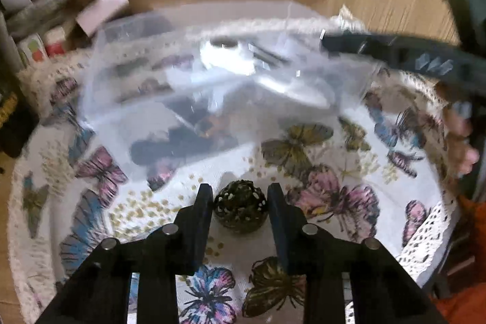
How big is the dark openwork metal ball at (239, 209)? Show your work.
Physical span ≈ 3.2 cm
Edge pixels: (224, 227), (259, 187)
Span in pixels = √((259 - 224)² + (227 - 187)²) = 53 px
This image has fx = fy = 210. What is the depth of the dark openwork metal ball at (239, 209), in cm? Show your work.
Distance from the camera = focal length · physical span / span in pixels = 210 · 3.2 / 53 = 12.7 cm
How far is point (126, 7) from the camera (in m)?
0.215
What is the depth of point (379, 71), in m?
0.305
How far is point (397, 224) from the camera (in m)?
0.131
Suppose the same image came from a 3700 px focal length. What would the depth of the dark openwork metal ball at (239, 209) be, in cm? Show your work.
Distance from the camera = focal length · physical span / span in pixels = 3700 · 3.2 / 53 = 223.4 cm
